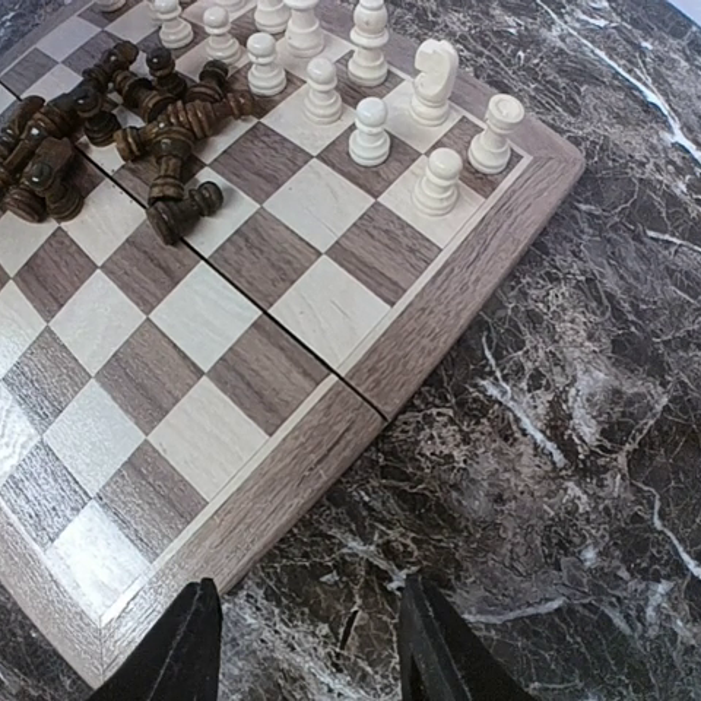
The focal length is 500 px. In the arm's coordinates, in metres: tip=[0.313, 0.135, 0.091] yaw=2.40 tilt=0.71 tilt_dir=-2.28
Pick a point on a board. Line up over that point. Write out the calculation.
Board: pixel (127, 408)
Spot straight below the gripper: (317, 554)
Gap right in the image ≈ -0.064 m
Gap up in the image ≈ 0.050 m
Image right, in the arm's axes = (cos(yaw), sin(yaw)) = (cos(2.40), sin(2.40)) = (-0.737, 0.675)
Image up, in the arm's axes = (-sin(yaw), cos(yaw)) = (-0.675, -0.737)
Move = gap right · image right + gap up · image up = -0.064 · (-0.737, 0.675) + 0.050 · (-0.675, -0.737) = (0.013, -0.080) m
Target = tip + move = (0.313, 0.135) + (0.013, -0.080) = (0.326, 0.055) m
Distance to move = √(0.013² + (-0.080)²) = 0.081 m
Lined up before moving (within 0.02 m)? 0.081 ≥ 0.02, so no
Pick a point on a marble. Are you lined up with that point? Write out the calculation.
Marble: pixel (581, 473)
Spot straight below the gripper: (317, 554)
Gap right in the image ≈ 0.105 m
Gap up in the image ≈ 0.024 m
Image right, in the arm's axes = (cos(yaw), sin(yaw)) = (cos(2.40), sin(2.40)) = (-0.737, 0.675)
Image up, in the arm's axes = (-sin(yaw), cos(yaw)) = (-0.675, -0.737)
Move = gap right · image right + gap up · image up = 0.105 · (-0.737, 0.675) + 0.024 · (-0.675, -0.737) = (-0.094, 0.053) m
Target = tip + move = (0.313, 0.135) + (-0.094, 0.053) = (0.219, 0.188) m
Distance to move = √((-0.094)² + 0.053²) = 0.108 m
Lined up (within 0.02 m)? 0.108 ≥ 0.02, so no
